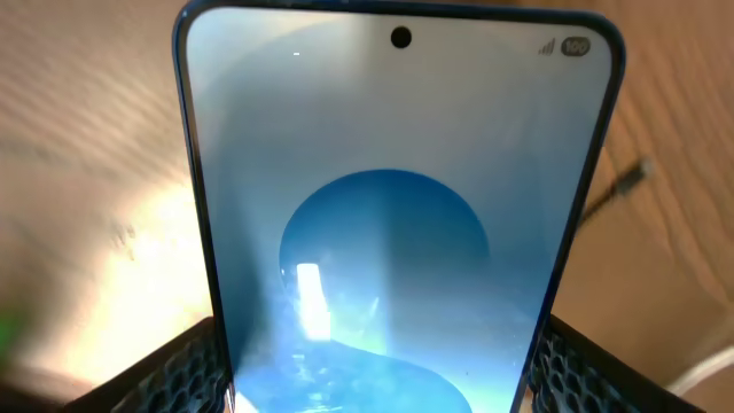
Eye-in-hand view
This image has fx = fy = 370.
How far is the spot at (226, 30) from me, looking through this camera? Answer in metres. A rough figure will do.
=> 0.06 metres
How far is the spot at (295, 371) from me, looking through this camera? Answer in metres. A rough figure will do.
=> 0.09 metres
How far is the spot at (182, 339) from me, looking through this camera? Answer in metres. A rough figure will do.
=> 0.08 metres
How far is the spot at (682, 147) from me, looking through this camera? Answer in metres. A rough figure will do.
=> 0.27 metres
